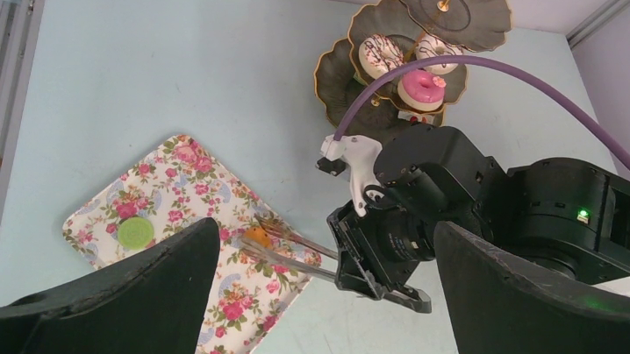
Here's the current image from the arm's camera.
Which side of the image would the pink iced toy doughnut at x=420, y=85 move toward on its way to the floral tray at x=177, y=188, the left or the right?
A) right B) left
B)

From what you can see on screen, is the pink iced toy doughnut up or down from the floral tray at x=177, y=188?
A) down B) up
B)

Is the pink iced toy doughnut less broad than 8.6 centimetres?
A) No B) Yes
B)

